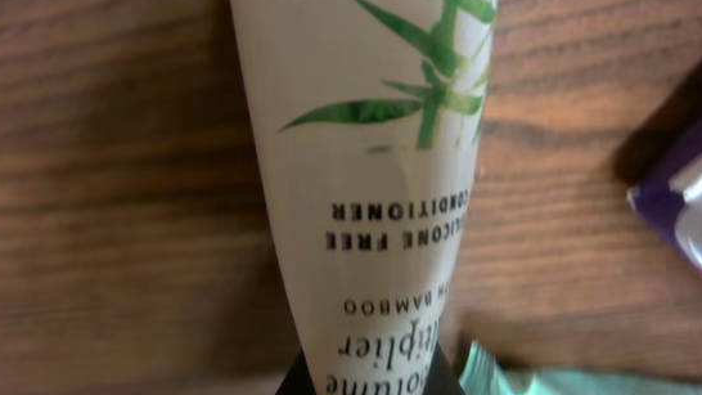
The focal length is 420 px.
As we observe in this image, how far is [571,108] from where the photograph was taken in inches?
4.50

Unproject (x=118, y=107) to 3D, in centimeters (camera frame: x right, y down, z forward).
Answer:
(-5.8, -2.3, 10.5)

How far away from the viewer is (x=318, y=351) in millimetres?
65

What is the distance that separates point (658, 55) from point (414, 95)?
91 millimetres

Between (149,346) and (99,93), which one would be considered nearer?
(99,93)

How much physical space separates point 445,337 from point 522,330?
0.086ft

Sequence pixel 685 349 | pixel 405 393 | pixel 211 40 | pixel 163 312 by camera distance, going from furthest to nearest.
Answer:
pixel 685 349
pixel 163 312
pixel 211 40
pixel 405 393

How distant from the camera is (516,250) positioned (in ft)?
0.42

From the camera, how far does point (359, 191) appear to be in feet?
0.21

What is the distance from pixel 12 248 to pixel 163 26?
0.07 meters

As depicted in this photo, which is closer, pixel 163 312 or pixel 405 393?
pixel 405 393

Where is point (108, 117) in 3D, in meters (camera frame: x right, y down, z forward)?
(-0.061, -0.020, 0.106)

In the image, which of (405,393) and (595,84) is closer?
(405,393)

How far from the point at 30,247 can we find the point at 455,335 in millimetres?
128

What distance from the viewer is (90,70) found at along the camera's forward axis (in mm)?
103

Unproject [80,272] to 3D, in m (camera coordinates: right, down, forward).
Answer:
(-0.077, 0.021, 0.119)

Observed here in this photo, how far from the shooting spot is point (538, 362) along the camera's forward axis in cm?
14.1

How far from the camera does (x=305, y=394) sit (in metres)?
0.07

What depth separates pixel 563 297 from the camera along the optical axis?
13.4 cm

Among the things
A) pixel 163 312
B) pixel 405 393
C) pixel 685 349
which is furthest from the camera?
pixel 685 349

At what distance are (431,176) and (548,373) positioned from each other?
0.368 feet

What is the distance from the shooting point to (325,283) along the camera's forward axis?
64 mm

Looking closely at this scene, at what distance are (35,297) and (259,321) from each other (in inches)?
2.52
